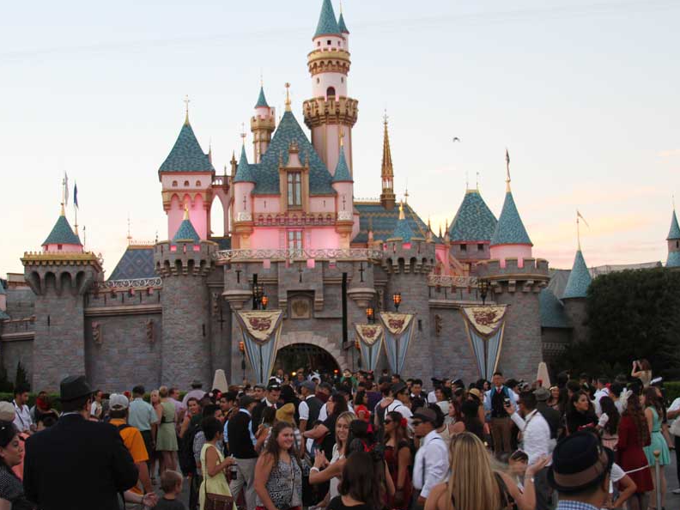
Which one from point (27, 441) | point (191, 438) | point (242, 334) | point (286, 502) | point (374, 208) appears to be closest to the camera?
point (27, 441)

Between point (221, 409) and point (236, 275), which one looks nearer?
point (221, 409)

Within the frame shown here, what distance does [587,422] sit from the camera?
31.2 ft

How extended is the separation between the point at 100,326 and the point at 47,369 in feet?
9.00

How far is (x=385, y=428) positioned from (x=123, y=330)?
35844mm

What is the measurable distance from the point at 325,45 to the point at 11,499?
44442 millimetres

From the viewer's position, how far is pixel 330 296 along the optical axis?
42.1 metres

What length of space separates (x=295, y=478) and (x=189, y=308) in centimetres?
3397

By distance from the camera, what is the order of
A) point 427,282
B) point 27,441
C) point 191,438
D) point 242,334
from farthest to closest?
point 427,282, point 242,334, point 191,438, point 27,441

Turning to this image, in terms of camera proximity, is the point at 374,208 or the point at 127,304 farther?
the point at 374,208

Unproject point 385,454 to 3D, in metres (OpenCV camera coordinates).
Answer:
(0.39, 1.68, 9.20)

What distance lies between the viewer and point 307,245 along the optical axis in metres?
46.0

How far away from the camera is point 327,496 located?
10215mm

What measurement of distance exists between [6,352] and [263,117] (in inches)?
715

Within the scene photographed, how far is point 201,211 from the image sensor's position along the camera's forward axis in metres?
49.3

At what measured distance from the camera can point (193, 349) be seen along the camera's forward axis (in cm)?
4184

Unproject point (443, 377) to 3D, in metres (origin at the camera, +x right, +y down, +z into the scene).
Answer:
(4.12, 4.88, 43.65)

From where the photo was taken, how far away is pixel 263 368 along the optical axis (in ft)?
116

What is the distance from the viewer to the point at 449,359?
44.6m

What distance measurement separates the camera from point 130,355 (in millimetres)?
43953

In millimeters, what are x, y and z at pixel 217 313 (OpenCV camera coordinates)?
(-4766, 2290, 42548)

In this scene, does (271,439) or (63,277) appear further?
(63,277)

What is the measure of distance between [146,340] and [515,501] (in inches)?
1536
